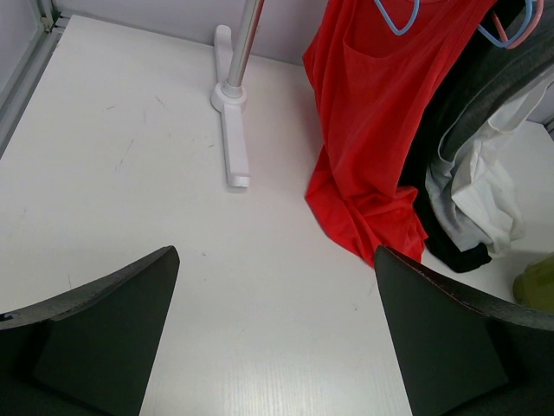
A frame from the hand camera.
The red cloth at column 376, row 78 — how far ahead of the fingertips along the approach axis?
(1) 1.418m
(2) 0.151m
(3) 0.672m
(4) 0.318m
4
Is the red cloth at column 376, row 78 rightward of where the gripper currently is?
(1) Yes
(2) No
1
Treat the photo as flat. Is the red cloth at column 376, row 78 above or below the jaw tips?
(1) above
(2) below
1
